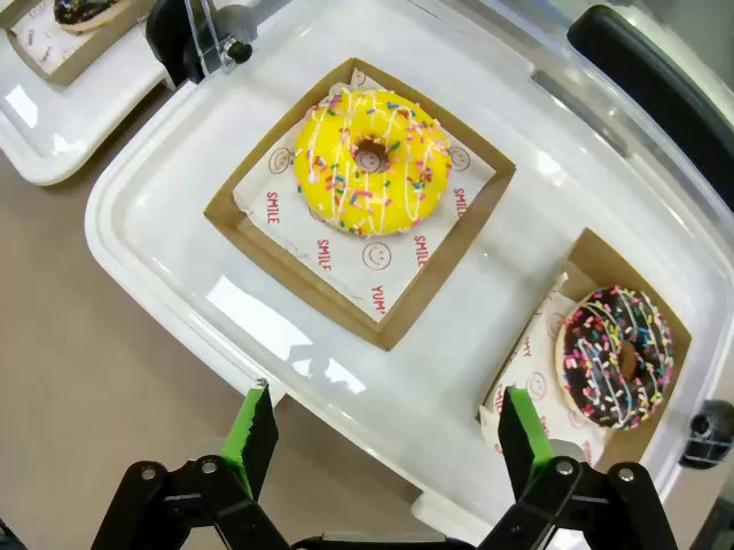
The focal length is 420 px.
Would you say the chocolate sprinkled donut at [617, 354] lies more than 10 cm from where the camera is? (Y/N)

Y

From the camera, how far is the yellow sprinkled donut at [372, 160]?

24.1 cm

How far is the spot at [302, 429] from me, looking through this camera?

24.0 cm

